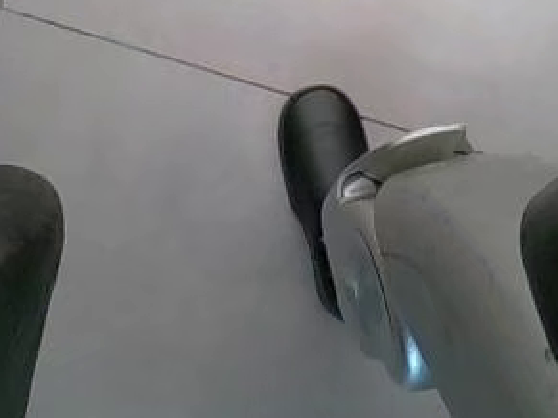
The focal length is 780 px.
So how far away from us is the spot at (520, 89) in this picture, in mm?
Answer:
around 608 millimetres
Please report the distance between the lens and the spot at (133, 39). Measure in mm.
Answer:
around 585 millimetres
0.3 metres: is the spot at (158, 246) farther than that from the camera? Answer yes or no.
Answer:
yes
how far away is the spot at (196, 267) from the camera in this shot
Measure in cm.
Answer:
around 62.4 centimetres
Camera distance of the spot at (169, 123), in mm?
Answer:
around 600 millimetres
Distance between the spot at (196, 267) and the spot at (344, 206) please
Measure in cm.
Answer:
around 26.3 centimetres
